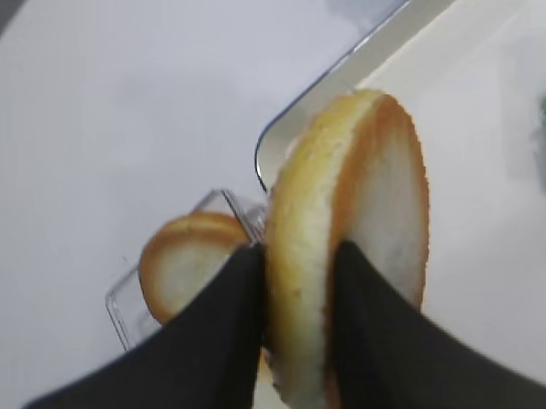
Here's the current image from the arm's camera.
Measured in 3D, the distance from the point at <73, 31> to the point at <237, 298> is 48.0 centimeters.
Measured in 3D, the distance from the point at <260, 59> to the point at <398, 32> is 11.3 centimeters.
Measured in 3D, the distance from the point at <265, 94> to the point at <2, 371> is 41.0 centimeters.
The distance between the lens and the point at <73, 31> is 48.9 centimeters.
